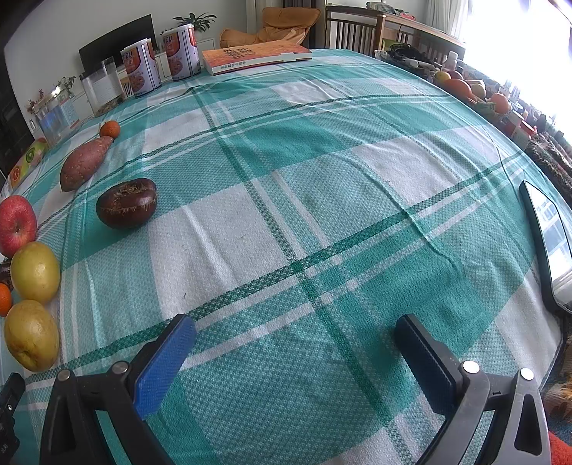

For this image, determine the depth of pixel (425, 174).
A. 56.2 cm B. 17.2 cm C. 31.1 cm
B.

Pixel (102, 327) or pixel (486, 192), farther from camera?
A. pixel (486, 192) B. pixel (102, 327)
A.

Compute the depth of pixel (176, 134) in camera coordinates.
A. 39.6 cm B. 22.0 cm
B.

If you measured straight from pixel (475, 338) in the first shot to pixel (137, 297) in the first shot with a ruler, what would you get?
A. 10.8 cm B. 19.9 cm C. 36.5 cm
B.

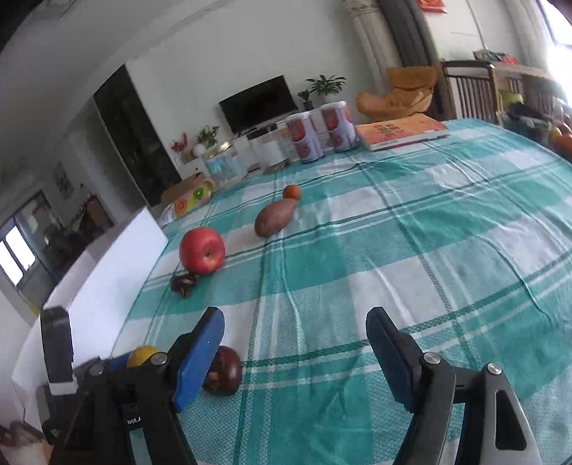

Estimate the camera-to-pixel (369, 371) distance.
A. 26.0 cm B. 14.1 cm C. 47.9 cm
B.

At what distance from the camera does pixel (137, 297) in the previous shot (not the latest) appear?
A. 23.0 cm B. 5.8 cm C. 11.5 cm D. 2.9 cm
C.

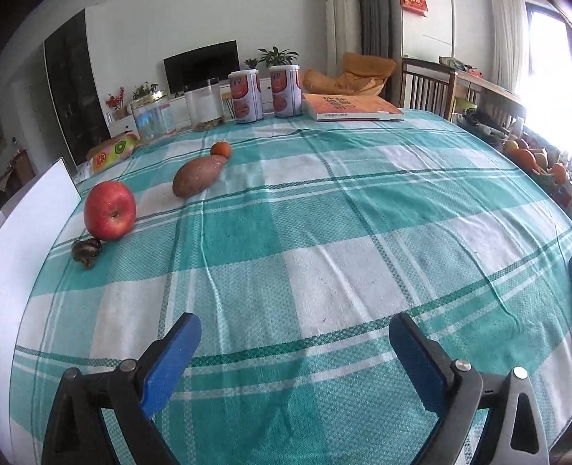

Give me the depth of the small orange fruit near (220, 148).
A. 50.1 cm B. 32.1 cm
B.

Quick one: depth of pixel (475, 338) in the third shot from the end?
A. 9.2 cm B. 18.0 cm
A.

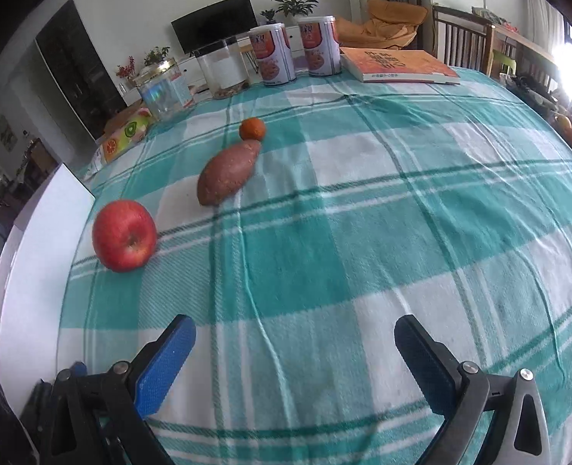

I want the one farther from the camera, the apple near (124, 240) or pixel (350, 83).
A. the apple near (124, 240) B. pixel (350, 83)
B.

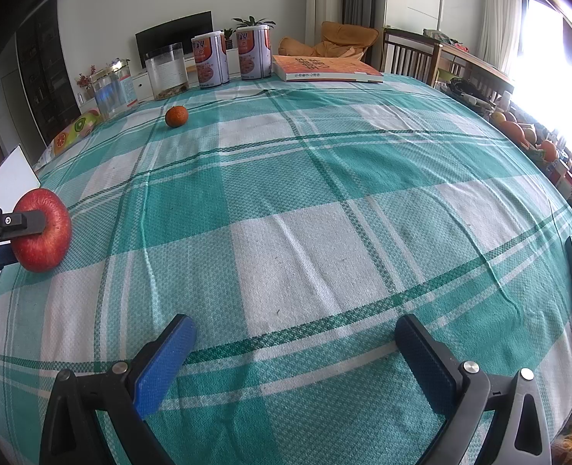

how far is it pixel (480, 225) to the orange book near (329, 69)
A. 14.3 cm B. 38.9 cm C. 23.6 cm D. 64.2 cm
B.

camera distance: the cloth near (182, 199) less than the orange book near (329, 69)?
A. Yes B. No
A.

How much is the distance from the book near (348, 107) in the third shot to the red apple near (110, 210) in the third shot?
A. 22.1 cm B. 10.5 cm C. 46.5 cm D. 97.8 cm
C.

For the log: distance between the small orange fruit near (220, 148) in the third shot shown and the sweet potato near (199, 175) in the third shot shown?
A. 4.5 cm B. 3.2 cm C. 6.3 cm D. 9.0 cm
D.

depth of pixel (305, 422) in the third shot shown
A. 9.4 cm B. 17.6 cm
A.

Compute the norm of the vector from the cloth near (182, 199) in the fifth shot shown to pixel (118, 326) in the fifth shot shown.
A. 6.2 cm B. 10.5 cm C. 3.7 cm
B.

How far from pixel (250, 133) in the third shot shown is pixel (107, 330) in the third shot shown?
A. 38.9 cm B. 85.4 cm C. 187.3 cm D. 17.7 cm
A.

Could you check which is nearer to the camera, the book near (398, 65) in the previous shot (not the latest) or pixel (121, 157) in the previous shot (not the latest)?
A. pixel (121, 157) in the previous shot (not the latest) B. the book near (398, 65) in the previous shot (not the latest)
B.

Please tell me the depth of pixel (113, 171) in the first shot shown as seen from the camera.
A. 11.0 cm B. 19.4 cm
B.

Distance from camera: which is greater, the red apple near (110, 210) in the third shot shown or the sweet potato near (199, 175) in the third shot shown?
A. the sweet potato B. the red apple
A.

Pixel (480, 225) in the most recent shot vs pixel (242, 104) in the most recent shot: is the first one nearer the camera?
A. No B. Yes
B.

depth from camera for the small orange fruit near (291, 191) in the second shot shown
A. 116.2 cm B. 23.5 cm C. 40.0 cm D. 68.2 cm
C.

